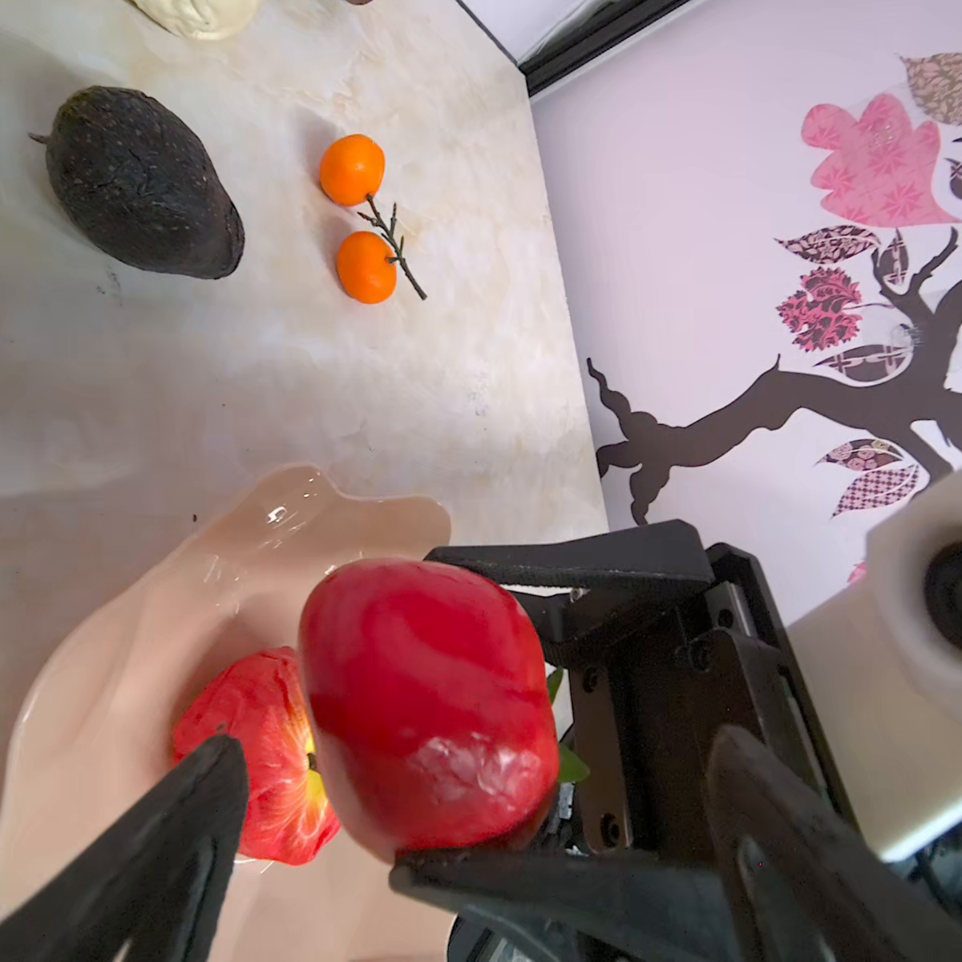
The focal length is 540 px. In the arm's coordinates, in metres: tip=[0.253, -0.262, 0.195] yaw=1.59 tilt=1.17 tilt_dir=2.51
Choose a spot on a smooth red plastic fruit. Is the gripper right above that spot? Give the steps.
Smooth red plastic fruit: pixel (426, 707)
Where the gripper would land: (468, 769)
Offset right in the image ≈ -0.006 m
Offset up in the image ≈ 0.009 m
Image right, in the arm's axes = (cos(yaw), sin(yaw)) = (cos(1.59), sin(1.59)) = (-0.019, 1.000)
Image up, in the arm's axes = (-sin(yaw), cos(yaw)) = (-1.000, -0.019)
Move = offset right × image right + offset up × image up = -0.006 × (-0.019, 1.000) + 0.009 × (-1.000, -0.019) = (-0.009, -0.006) m
New position = tip + move = (0.253, -0.262) + (-0.009, -0.006) = (0.244, -0.268) m
Length of the move = √((-0.009)² + (-0.006)²) = 0.011 m
Lined up (within 0.02 m)? 0.011 < 0.02, so yes
